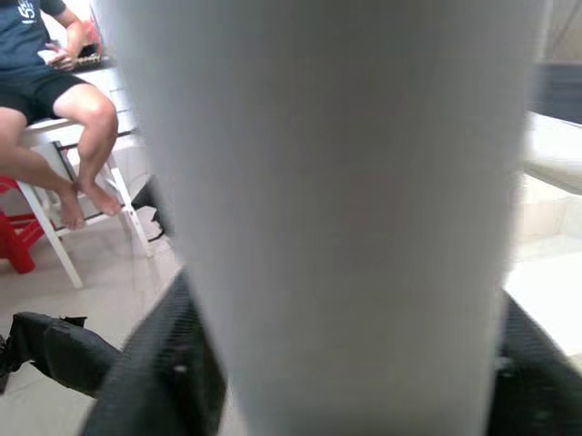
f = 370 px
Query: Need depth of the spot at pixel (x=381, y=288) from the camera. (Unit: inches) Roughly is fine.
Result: 2 in
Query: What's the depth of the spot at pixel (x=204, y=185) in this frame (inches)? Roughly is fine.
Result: 2 in
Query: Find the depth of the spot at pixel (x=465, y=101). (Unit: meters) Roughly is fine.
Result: 0.04 m
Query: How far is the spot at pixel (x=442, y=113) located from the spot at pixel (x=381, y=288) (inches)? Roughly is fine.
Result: 1 in
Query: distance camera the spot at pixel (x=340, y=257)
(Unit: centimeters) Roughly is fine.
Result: 5 cm
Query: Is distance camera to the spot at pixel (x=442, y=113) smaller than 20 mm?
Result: No
